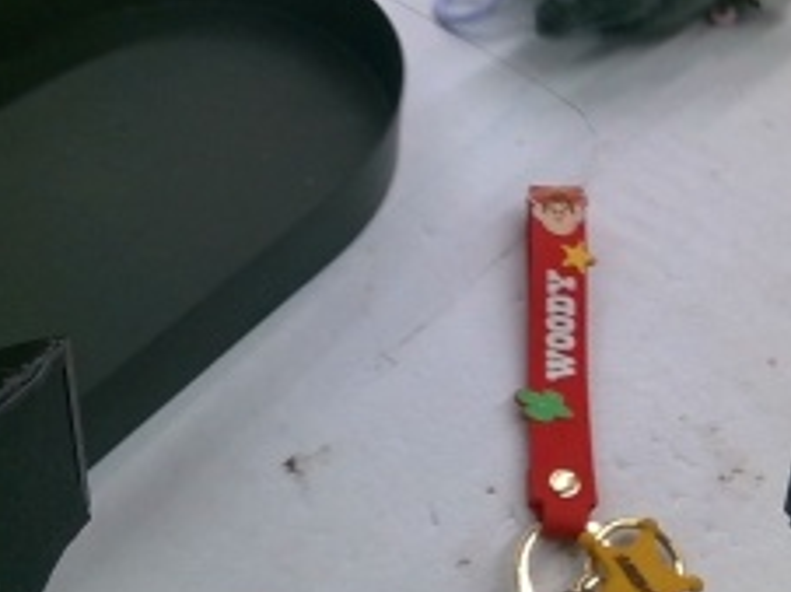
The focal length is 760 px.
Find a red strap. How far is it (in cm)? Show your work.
Position in the image: (554, 397)
Edges: (529, 363), (585, 361)
Apparent size = sqrt((585 - 529)^2 + (363 - 361)^2) = 56 px
Physical size ≈ 1.6 cm
Depth = focal length * physical size / apparent size = 760 * 1.6 / 56 = 21.7 cm
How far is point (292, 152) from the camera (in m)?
0.258
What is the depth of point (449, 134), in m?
0.267
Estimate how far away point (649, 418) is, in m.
0.208
